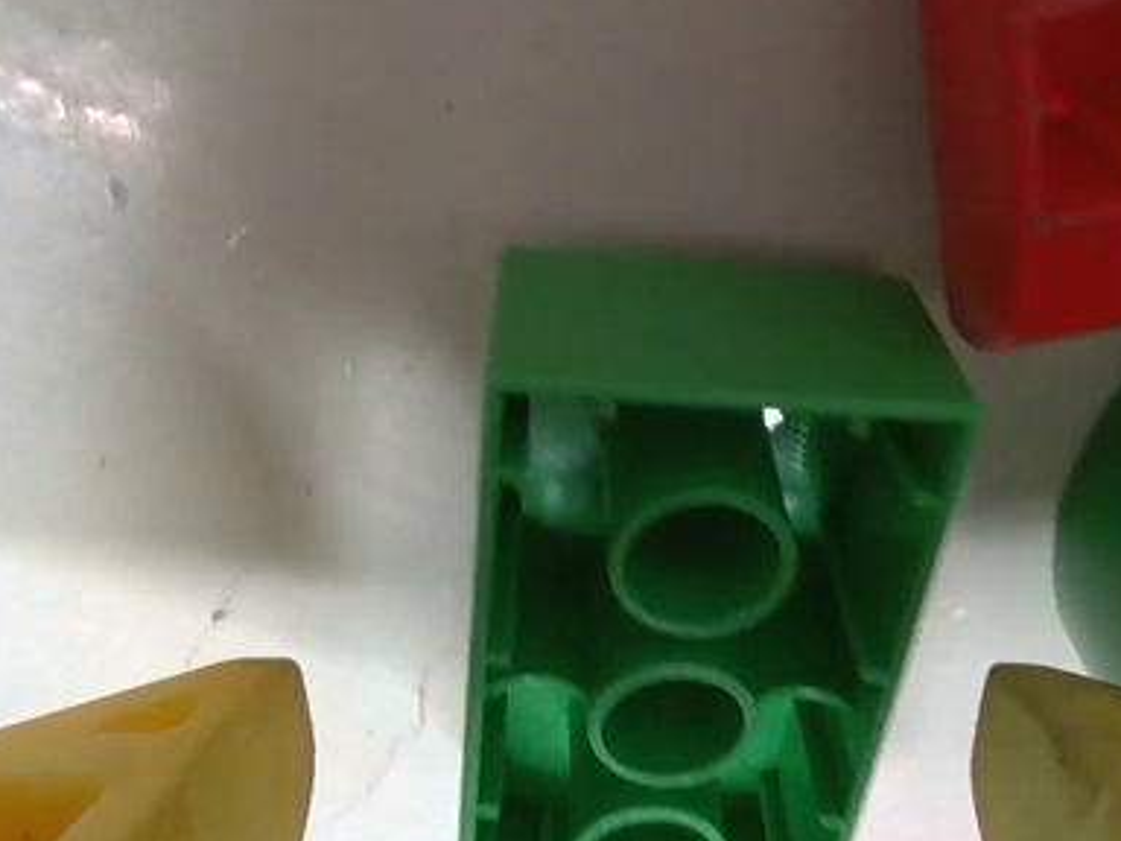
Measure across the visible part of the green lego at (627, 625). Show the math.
Physical span ≈ 3.1 cm
Opposite edges: (476, 617), (907, 642)
Span in pixels = sqrt((907 - 476)^2 + (642 - 617)^2) = 432 px
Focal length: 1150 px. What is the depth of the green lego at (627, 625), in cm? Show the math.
Depth = focal length * physical span / span in pixels = 1150 * 3.1 / 432 = 8.3 cm
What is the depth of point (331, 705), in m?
0.115
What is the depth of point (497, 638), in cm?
8.3
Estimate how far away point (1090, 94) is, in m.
0.075
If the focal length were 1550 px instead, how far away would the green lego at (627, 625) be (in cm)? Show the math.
Depth = focal length * physical span / span in pixels = 1550 * 3.1 / 432 = 11.1 cm
